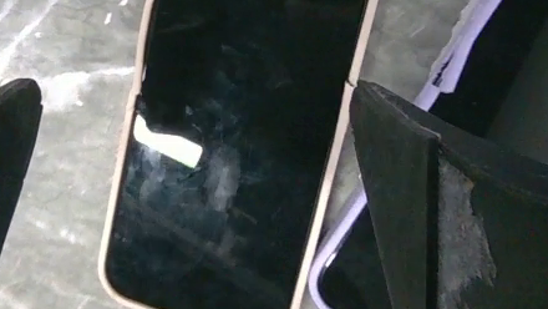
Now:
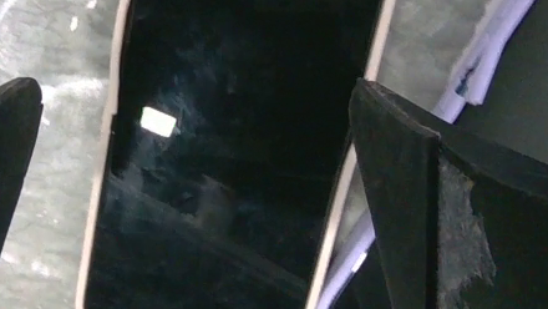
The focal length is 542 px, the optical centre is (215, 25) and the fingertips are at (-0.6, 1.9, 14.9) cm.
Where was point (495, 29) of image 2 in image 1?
[466, 30]
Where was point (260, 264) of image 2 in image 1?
[260, 232]
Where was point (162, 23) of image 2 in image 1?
[181, 19]
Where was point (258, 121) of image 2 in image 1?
[261, 105]
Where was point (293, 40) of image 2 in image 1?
[291, 35]
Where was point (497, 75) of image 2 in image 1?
[466, 68]
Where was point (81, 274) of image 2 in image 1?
[103, 242]
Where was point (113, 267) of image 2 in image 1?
[132, 232]
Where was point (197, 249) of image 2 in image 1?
[205, 215]
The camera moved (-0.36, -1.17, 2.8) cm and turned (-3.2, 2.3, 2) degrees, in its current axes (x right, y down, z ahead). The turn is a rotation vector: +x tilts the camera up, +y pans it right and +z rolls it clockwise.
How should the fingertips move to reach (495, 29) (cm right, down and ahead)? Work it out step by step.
In image 1: (466, 30)
Lens distortion: small
Without the rotation = (466, 30) rotated by (3.2, -2.3, -2) degrees = (440, -8)
Parallax in x = 440 - 495 = -55 px
Pixels from centre = 440 - 215 = 225 px
Depth = (focal length · move right - pixels from centre · move ahead) / parallax = (542 · (-0.36) - 225 · 2.8) / (-55) = (-195.12 - 630) / (-55) = -825.12 / (-55) = 15.0 cm
Right of the camera = (x - centre x) · depth / focal length = (495 - 215) · 15.0 / 542 = 7.7 cm
Down from the camera = (y - centre y) · depth / focal length = (29 - 25) · 15.0 / 542 = 0.1 cm
Offset = (right, down, depth) - fingertips = (7.7, 0.1, 15.0) - (-0.6, 1.9, 14.9) = (8.3, -1.8, 0.1) cm
Would closing now pinch that exact spot? no
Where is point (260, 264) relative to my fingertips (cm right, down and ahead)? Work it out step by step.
In image 1: (260, 232)
Lens distortion: small
Without the rotation = (260, 232) rotated by (3.2, -2.3, -2) degrees = (244, 196)
Parallax in y = 196 - 264 = -68 px
Pixels from centre = 196 - 25 = 171 px
Depth = (focal length · move down - pixels from centre · move ahead) / parallax = (542 · (-1.17) - 171 · 2.8) / (-68) = (-634.14 - 478.8) / (-68) = -1112.94 / (-68) = 16.4 cm
Right of the camera = (x - centre x) · depth / focal length = (260 - 215) · 16.4 / 542 = 1.4 cm
Down from the camera = (y - centre y) · depth / focal length = (264 - 25) · 16.4 / 542 = 7.2 cm
Offset = (right, down, depth) - fingertips = (1.4, 7.2, 16.4) - (-0.6, 1.9, 14.9) = (2.0, 5.3, 1.5) cm
Would closing now pinch that exact spot? no
